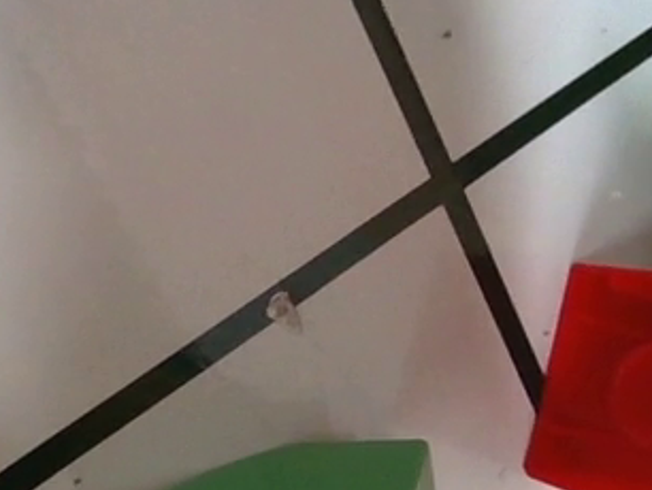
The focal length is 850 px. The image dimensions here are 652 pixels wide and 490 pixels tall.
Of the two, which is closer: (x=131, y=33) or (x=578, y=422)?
(x=131, y=33)

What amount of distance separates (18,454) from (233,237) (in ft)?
0.114

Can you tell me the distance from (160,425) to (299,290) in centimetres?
2.4

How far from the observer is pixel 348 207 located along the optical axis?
0.352ft

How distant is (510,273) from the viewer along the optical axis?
0.397 ft

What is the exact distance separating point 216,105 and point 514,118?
44 mm

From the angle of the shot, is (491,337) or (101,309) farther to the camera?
(491,337)

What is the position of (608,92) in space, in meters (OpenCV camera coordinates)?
(0.040, -0.022, 0.129)

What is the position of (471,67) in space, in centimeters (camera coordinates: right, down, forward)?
(1.9, -2.3, 11.6)

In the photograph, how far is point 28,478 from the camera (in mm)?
88

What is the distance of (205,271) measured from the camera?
98 mm

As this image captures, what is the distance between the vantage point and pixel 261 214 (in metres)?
0.101

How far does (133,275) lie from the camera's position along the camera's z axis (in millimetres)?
93

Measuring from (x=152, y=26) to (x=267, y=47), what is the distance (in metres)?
0.014

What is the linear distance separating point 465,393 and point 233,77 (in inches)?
2.10

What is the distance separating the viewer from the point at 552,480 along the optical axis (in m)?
0.120

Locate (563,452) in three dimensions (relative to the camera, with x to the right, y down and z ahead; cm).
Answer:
(3.2, 2.9, 12.0)

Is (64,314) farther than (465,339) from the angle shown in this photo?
No

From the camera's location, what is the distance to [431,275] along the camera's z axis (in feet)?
0.375

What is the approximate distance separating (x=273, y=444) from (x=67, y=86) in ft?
0.161

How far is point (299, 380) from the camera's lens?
0.105 metres
